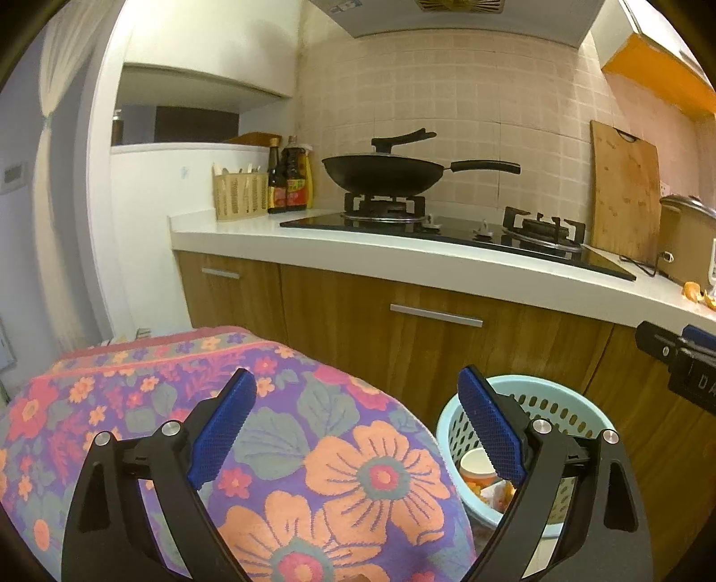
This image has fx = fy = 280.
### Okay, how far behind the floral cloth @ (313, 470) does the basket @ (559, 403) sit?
About 14.9 centimeters.

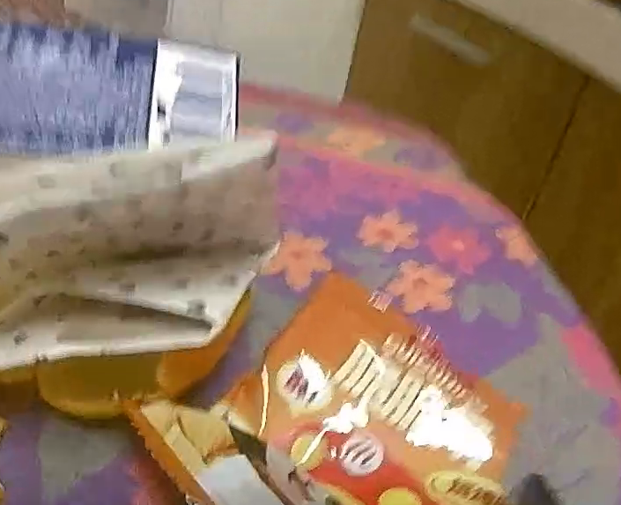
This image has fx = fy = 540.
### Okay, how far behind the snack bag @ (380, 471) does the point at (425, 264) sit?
About 8.2 centimeters.

